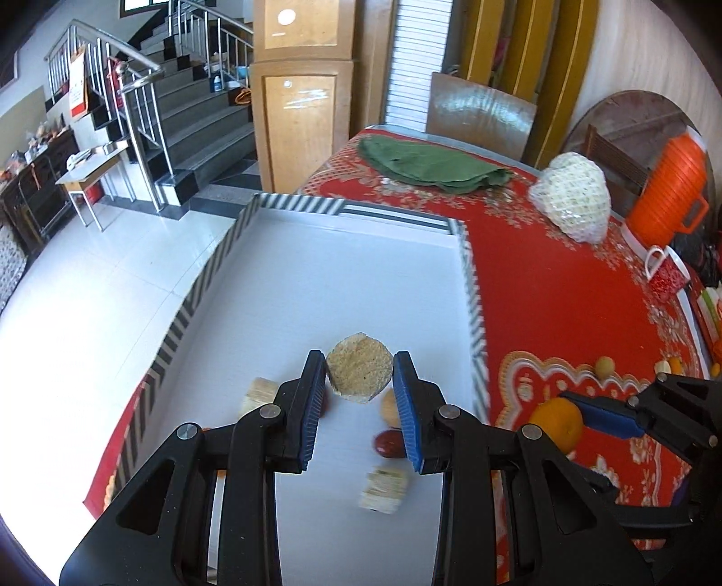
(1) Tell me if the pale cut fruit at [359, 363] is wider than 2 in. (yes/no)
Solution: No
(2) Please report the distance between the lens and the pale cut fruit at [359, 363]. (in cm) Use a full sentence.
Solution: The camera sees the pale cut fruit at [359, 363] at a depth of 11.6 cm.
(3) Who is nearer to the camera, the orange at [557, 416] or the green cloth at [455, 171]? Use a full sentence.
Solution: Checking the orange at [557, 416] against the green cloth at [455, 171], the one with less depth is the orange.
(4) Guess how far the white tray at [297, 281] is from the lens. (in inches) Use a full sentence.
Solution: In this image, the depth of the white tray at [297, 281] is roughly 9.6 in.
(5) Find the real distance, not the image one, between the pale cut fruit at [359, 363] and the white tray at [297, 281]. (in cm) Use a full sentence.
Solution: distance from the pale cut fruit at [359, 363] to the white tray at [297, 281] is roughly 14.4 cm
